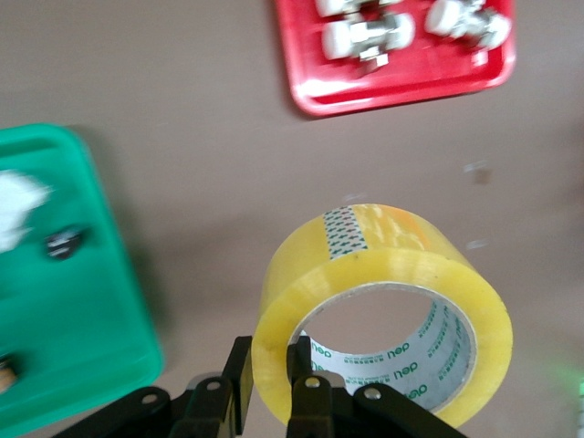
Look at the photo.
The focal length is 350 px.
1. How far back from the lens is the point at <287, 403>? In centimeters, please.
15.6 centimetres
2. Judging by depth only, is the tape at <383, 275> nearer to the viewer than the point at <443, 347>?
yes
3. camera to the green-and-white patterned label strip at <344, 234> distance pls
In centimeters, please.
14.4 centimetres
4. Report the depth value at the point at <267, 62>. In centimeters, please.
43.9 centimetres
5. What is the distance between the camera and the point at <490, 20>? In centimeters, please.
46.6 centimetres
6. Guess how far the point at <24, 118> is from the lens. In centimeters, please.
37.8 centimetres
